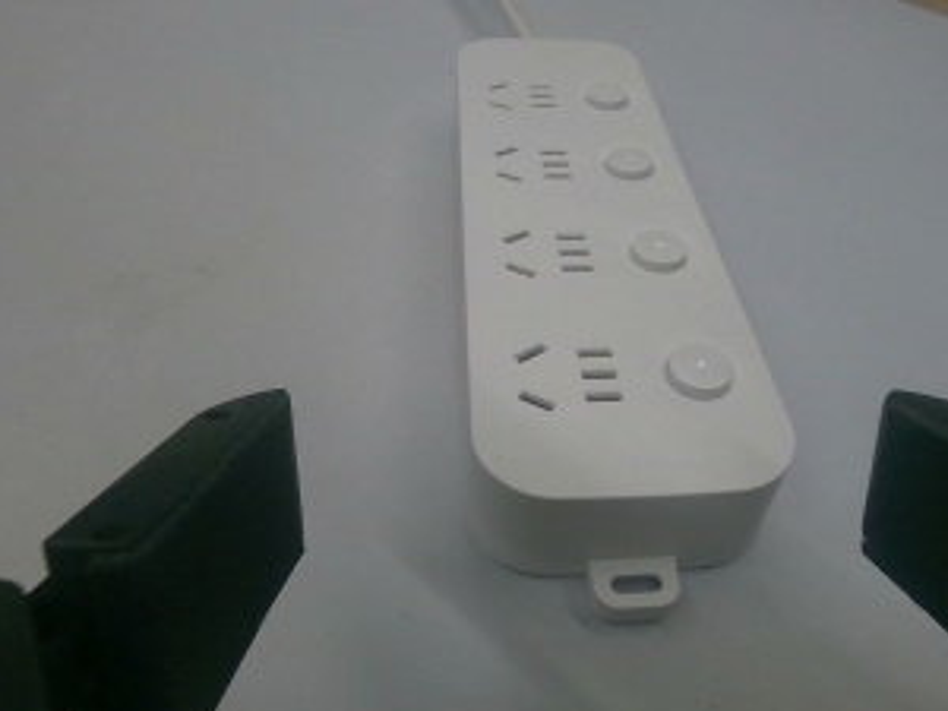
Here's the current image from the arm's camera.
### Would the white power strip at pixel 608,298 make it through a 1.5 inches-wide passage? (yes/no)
no

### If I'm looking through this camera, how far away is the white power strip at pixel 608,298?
Estimated at 165 millimetres.

